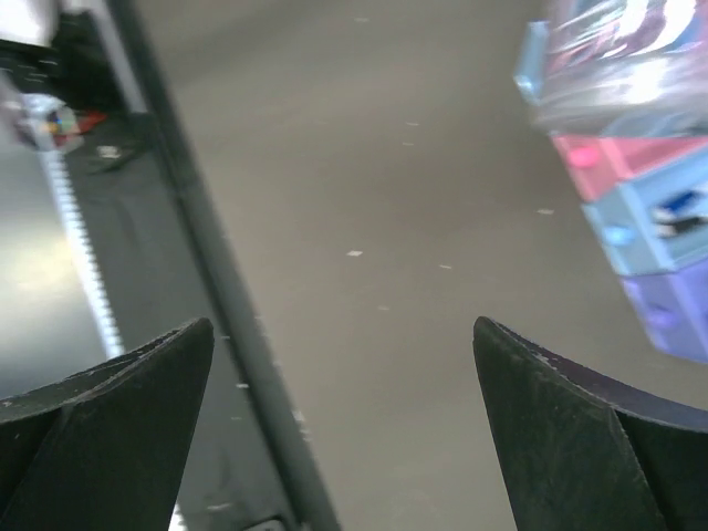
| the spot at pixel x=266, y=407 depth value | 44.0 centimetres. |
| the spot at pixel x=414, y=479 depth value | 40.6 centimetres. |
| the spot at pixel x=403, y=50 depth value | 45.1 centimetres. |
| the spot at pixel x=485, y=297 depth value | 41.2 centimetres. |
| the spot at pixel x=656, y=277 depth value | 33.5 centimetres. |
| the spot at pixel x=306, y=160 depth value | 45.6 centimetres. |
